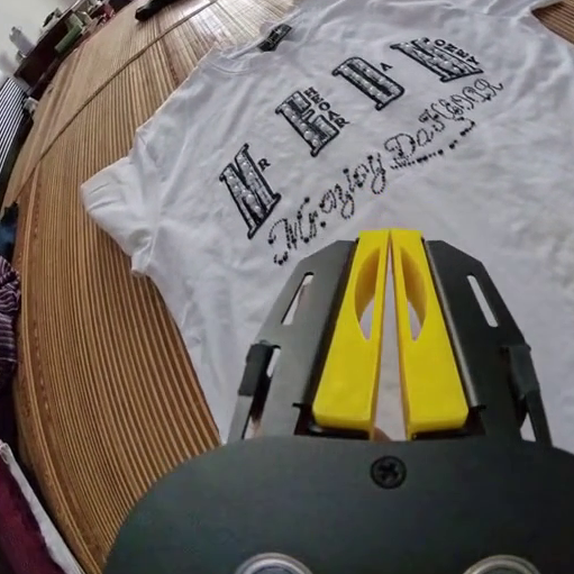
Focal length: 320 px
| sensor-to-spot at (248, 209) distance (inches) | 14.0 |
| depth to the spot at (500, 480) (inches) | 1.7 |
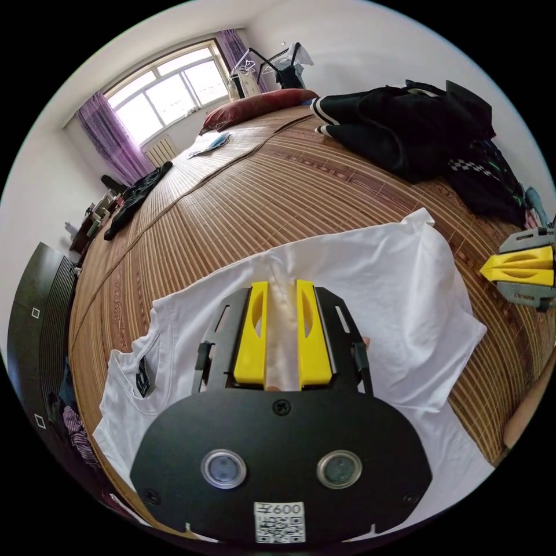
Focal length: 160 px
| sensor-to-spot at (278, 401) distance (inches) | 1.9 |
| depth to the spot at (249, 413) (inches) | 1.7 |
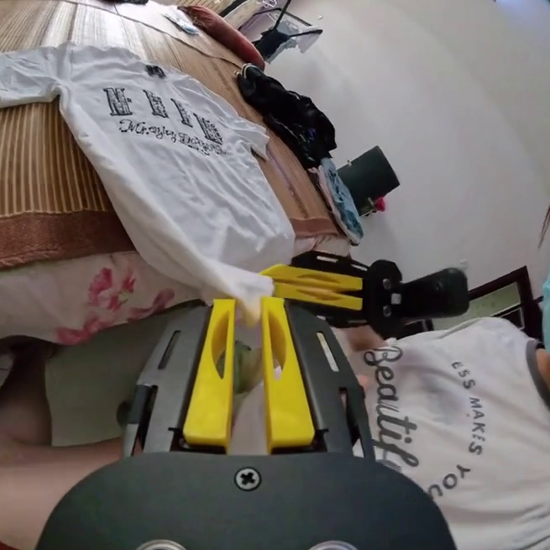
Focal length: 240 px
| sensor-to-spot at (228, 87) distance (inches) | 35.4 |
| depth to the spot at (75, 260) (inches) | 8.9 |
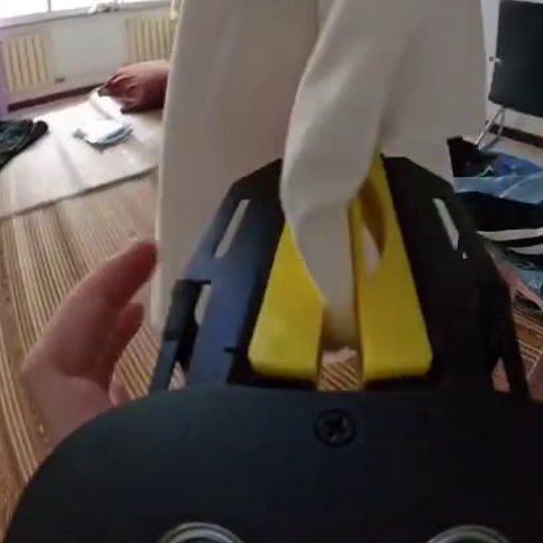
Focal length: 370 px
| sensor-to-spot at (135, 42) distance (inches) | 143.1 |
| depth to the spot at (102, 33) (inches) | 133.2 |
